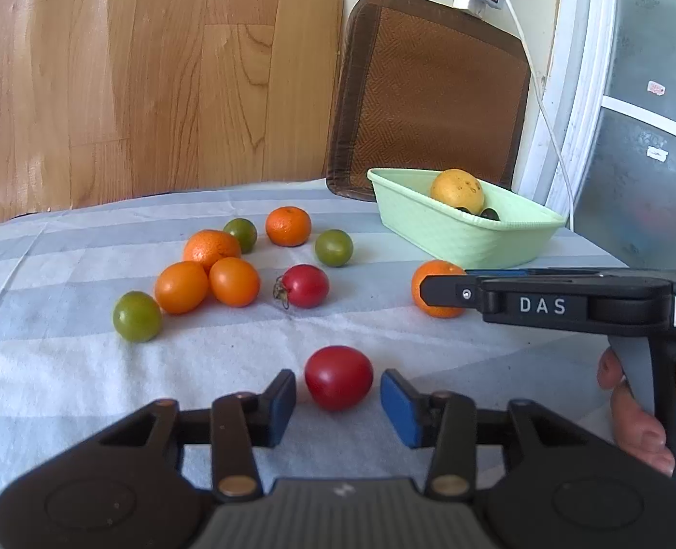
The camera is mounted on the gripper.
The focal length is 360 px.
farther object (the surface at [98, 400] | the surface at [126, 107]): The surface at [126, 107].
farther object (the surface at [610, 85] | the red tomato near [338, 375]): The surface at [610, 85].
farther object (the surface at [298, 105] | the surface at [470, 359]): The surface at [298, 105].
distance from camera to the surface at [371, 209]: 16.5 in.
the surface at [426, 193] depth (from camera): 16.3 in.
